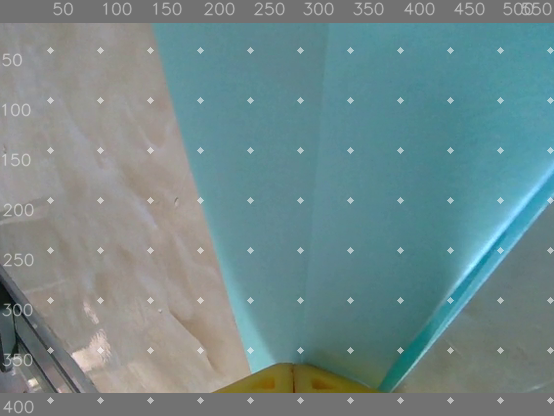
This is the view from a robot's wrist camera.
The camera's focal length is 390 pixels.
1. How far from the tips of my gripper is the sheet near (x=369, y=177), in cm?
5.4
